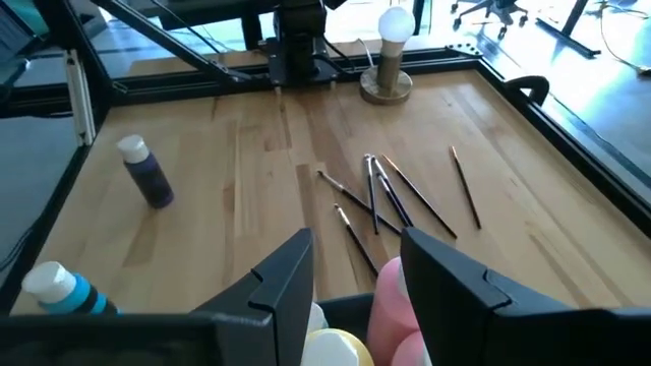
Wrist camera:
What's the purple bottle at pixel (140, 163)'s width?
3.4 centimetres
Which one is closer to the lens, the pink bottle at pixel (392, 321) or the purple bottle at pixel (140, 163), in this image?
the pink bottle
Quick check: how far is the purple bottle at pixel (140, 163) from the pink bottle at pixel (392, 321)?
33.6 centimetres
